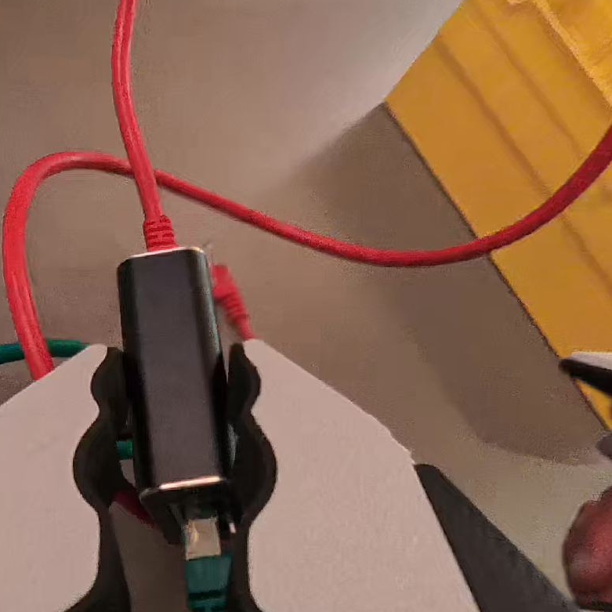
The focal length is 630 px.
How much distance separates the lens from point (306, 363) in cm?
30.4

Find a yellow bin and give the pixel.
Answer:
(606, 181)

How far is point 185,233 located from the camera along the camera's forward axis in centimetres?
29.5

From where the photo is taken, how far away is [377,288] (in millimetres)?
367

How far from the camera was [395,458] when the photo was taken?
96mm

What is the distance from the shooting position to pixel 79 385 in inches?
4.09

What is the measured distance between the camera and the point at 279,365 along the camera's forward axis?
11.7 cm

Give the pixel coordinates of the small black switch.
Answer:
[166, 327]

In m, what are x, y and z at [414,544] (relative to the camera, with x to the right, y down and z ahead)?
(0.013, 0.031, 0.080)

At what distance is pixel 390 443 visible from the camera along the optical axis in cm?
10.0

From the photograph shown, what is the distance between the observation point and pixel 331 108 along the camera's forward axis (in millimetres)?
425

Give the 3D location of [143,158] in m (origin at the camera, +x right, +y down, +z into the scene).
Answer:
(-0.039, -0.034, 0.151)
